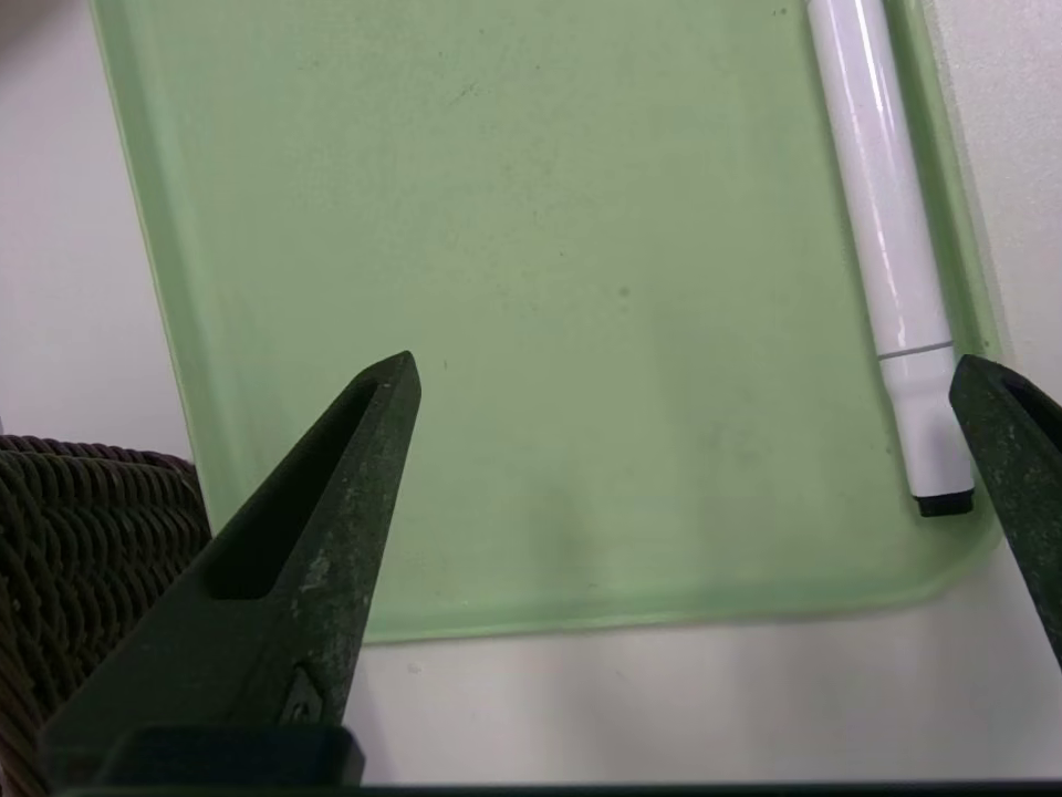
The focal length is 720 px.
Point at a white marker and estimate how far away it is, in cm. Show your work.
Location: (887, 254)
Edge pixels: (859, 261), (933, 247)
Span in pixels = √((933 − 859)² + (261 − 247)²) = 75 px
Physical span ≈ 1.6 cm
Distance = focal length × physical span / span in pixels = 720 × 1.6 / 75 = 15.4 cm
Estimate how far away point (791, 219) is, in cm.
17.4
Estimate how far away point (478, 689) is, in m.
0.233
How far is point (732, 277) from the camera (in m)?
0.181
